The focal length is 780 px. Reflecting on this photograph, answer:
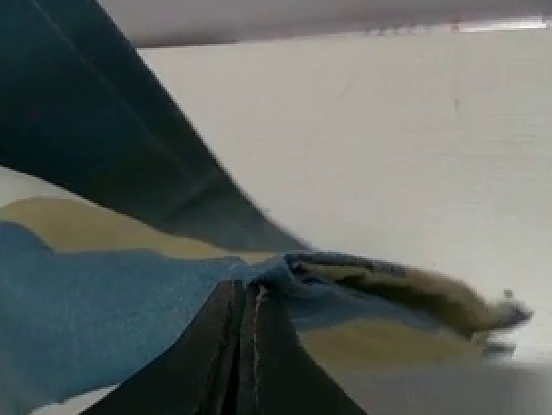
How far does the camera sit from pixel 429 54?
643mm

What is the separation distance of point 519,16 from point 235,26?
25.9 cm

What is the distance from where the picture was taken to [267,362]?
100mm

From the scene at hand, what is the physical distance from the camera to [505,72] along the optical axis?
60.6cm

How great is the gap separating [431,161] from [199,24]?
0.914ft

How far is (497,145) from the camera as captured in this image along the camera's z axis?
58.2 cm

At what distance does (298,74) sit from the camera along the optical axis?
2.278 feet

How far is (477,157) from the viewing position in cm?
58.5

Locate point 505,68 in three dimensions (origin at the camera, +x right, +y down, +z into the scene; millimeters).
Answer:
(179, -109, 606)

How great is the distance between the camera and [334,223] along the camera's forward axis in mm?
614

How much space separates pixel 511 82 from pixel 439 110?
0.06 m

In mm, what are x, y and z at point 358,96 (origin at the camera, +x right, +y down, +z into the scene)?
(69, -94, 656)

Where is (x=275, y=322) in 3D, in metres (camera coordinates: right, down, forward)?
(0.000, 0.017, 0.118)

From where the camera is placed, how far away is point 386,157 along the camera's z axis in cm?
61.9

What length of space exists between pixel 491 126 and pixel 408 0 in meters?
0.13

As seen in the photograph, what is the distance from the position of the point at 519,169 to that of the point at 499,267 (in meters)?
0.08

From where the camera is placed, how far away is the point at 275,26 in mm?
721

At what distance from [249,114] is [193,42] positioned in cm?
12.3
